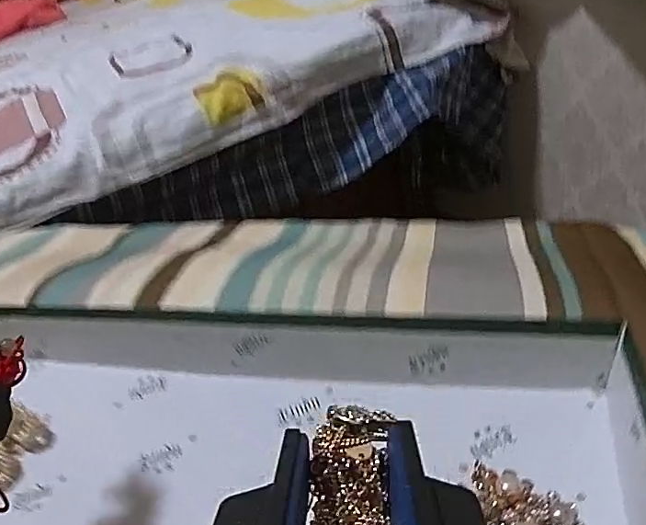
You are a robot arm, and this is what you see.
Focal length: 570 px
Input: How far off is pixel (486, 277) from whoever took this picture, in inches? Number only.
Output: 10.8
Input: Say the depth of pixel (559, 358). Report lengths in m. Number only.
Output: 0.202
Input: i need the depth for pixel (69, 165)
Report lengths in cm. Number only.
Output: 57.0
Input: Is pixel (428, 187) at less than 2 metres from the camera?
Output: yes
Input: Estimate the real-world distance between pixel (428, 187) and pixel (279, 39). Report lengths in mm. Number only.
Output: 445
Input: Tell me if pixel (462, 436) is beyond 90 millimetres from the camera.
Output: yes
